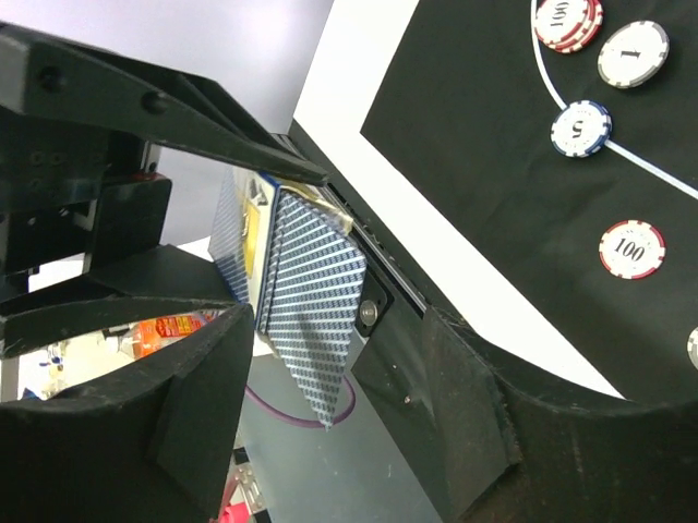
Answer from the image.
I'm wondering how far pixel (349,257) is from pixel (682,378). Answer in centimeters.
approximately 26 cm
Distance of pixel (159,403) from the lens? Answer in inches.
approximately 3 in
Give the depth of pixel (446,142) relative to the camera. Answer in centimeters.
approximately 42 cm
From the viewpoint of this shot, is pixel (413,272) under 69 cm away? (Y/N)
Y
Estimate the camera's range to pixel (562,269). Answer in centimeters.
approximately 33 cm
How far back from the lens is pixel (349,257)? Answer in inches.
approximately 5 in
